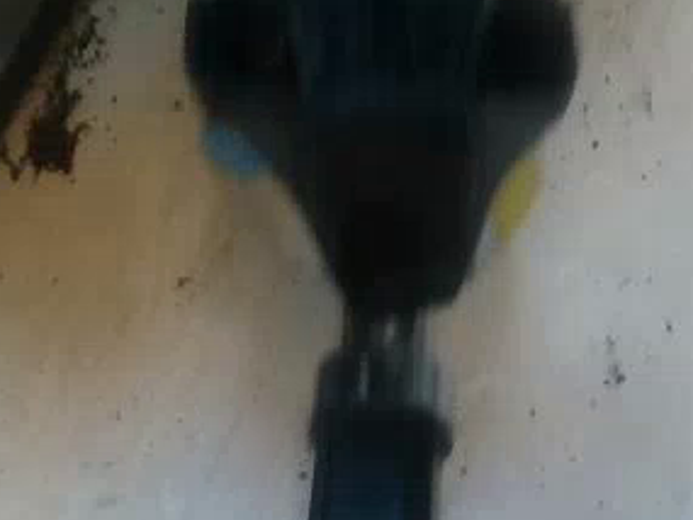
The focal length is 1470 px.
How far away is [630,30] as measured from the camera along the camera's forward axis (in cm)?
36.3

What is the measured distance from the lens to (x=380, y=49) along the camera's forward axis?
19.1cm

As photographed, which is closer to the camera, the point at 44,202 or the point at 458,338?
the point at 458,338

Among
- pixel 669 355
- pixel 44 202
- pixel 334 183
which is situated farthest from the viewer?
pixel 44 202

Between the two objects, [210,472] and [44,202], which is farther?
[44,202]

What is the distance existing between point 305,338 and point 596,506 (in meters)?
0.076

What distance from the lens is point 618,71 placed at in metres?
0.358

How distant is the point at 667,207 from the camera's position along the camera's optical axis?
13.27 inches

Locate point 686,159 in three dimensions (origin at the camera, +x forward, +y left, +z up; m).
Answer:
(0.343, -0.080, 0.024)

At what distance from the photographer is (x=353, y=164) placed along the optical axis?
193mm

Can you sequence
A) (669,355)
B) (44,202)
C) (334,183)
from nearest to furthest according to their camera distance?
(334,183), (669,355), (44,202)

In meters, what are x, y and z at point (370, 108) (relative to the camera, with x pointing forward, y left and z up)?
(0.188, -0.003, 0.019)

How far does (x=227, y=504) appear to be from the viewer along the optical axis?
0.315 m

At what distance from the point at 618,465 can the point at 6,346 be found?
0.454 feet

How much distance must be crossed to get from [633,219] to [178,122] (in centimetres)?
11.2

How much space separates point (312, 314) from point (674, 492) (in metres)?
0.090

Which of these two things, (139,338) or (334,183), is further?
(139,338)

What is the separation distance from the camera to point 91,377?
0.334m

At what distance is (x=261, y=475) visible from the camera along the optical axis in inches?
12.48

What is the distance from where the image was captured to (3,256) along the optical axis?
35.2cm

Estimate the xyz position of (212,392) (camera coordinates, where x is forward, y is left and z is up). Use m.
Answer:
(0.328, 0.029, -0.029)

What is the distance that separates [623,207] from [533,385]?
5.0 centimetres

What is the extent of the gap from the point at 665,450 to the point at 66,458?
128 millimetres
